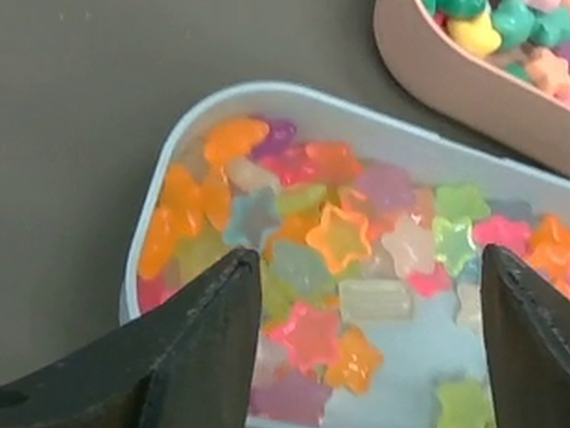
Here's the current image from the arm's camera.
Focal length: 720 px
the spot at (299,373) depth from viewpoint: 21.2 cm
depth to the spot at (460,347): 24.2 cm
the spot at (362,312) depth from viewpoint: 22.7 cm
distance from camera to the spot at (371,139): 23.3 cm
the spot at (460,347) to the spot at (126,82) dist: 14.6 cm
